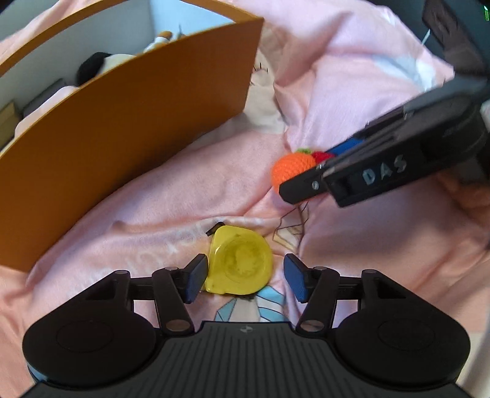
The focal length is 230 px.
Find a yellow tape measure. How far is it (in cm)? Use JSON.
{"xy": [240, 265], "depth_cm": 16.0}
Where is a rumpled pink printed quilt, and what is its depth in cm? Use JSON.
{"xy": [171, 196], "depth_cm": 18.4}
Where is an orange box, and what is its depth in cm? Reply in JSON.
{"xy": [129, 129], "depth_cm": 14.3}
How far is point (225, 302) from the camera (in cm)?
16.1
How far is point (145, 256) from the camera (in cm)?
15.7
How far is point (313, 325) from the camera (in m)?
0.061
